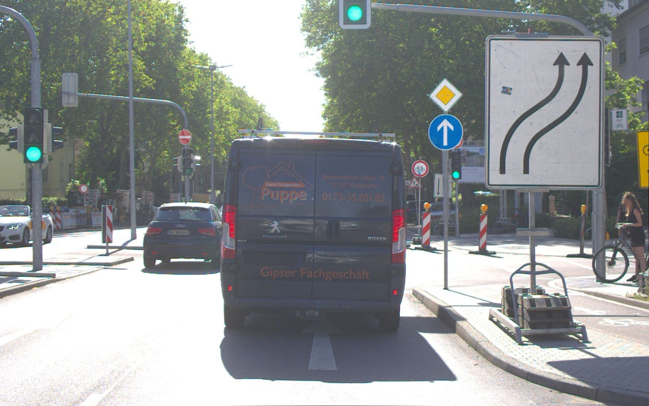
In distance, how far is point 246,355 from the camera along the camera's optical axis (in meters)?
11.2

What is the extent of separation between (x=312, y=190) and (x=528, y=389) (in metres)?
3.86

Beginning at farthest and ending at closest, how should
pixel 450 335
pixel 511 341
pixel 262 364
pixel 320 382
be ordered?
pixel 450 335, pixel 511 341, pixel 262 364, pixel 320 382

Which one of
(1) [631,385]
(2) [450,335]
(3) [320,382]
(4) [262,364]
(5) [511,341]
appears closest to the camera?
(1) [631,385]

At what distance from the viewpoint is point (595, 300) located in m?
18.7

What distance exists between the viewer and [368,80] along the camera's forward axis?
64.0m

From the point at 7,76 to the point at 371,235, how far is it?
60.2 meters

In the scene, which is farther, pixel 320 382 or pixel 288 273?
pixel 288 273

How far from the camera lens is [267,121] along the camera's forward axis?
12591 millimetres

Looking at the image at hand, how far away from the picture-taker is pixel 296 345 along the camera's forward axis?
39.8 feet

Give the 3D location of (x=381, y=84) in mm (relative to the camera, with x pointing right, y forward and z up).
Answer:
(3271, 64592, 6315)

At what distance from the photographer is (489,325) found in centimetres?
1297

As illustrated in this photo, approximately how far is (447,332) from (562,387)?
466cm

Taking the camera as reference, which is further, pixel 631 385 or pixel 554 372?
pixel 554 372

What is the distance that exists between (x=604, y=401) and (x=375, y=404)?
5.58 feet

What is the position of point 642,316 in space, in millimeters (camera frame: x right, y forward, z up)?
(4294, 15537, -1567)

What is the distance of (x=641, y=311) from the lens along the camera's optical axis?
659 inches

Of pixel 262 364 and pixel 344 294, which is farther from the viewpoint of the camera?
pixel 344 294

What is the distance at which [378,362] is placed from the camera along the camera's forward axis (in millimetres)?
10796

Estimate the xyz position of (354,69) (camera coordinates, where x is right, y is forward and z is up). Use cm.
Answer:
(177, 6392, 710)

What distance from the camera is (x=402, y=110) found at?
64.6 meters

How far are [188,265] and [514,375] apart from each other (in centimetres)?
1700

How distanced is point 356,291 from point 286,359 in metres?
1.59
